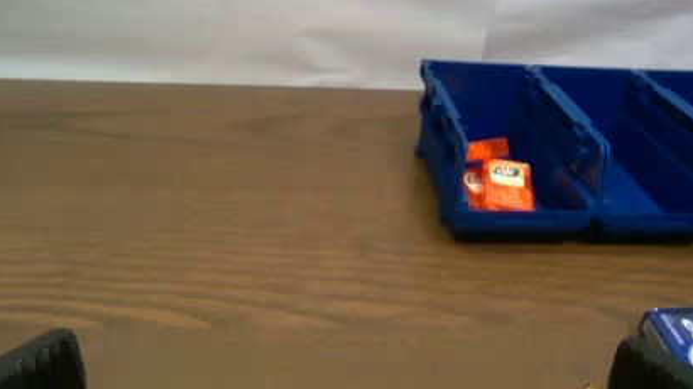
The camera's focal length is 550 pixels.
Is the gripper more to the left than the orange box at <506, 175> is?
yes
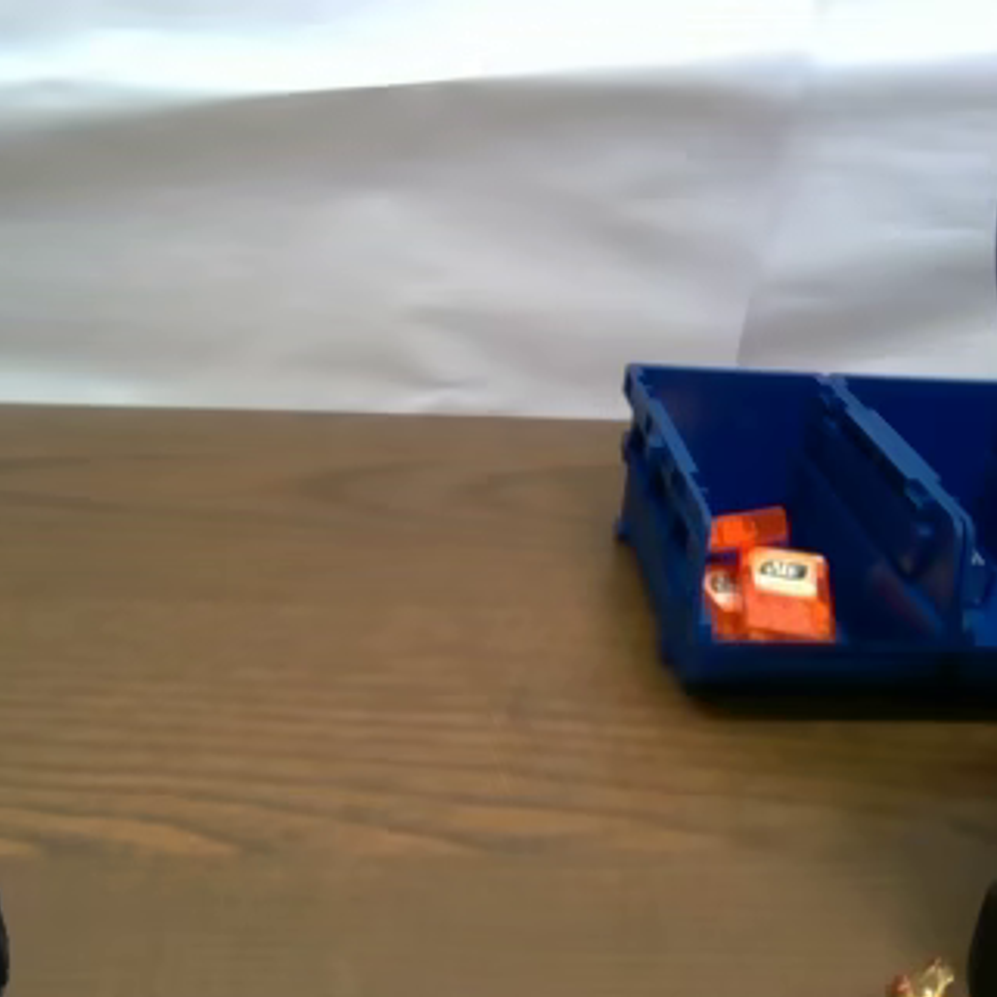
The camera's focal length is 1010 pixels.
Is the gripper more to the left than the orange box at <787, 585> is?
yes
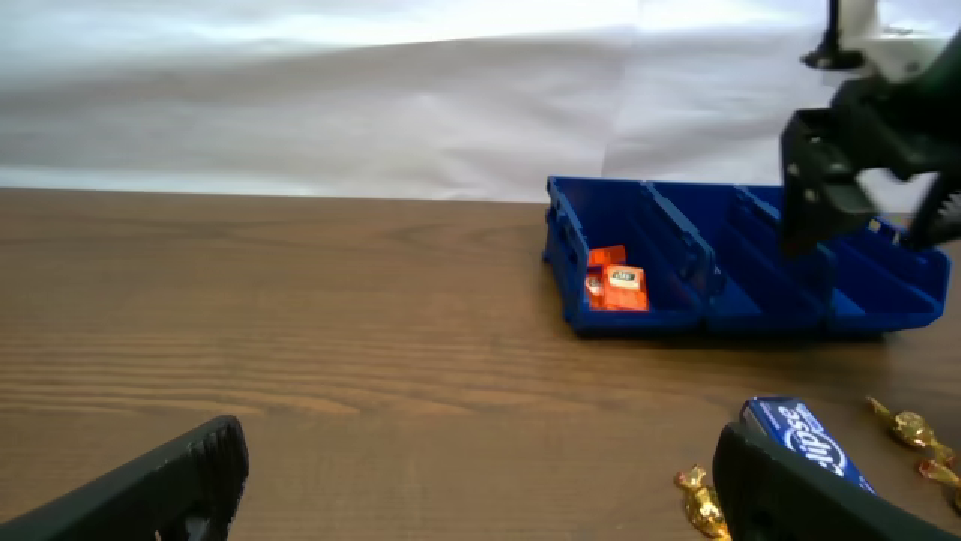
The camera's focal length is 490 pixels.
Is the gripper more to the left than the gold candy at <701, 508> is?
yes
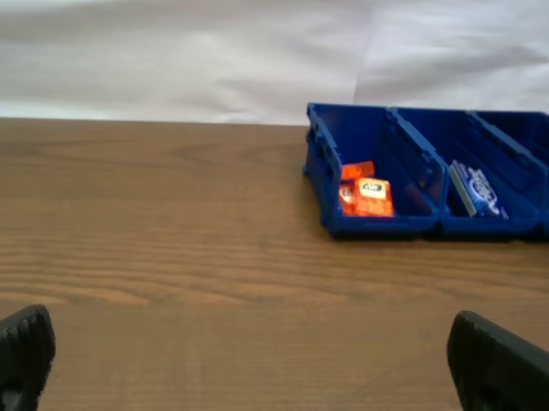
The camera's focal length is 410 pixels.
Is the gripper more to the left than the blue mint pack at <477, 194> is?
yes
